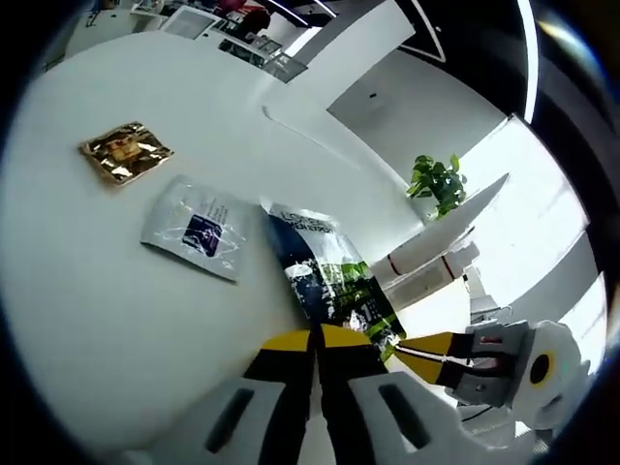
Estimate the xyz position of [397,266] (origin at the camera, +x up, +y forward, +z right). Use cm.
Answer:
(-3.4, 19.3, 8.4)

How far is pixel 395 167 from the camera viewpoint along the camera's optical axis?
248.0cm

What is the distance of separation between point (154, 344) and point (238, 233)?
90 mm

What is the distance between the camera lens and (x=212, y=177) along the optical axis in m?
0.14

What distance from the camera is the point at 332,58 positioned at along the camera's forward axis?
6.204 feet

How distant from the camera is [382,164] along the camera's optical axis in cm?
103.0

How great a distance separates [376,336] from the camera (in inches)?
5.74

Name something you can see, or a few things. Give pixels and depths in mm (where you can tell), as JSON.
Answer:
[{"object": "white table", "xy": [87, 291]}, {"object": "silver sachet", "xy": [194, 228], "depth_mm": 108}, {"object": "gold packet", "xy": [121, 153]}, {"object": "green sachet", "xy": [334, 286], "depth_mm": 144}]

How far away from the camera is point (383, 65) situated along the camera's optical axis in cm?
254.1

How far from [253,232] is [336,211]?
0.14 meters

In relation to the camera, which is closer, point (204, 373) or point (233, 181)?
point (204, 373)

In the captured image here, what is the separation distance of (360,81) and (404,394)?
3.92 metres

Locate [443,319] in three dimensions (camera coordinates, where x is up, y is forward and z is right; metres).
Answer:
(-0.179, 0.336, 0.268)

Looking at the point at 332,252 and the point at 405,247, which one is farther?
the point at 405,247

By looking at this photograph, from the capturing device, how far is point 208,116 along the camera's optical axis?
0.19 m

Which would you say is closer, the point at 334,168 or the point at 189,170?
the point at 189,170

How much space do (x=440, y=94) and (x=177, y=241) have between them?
3.35 meters

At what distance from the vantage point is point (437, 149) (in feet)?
6.92
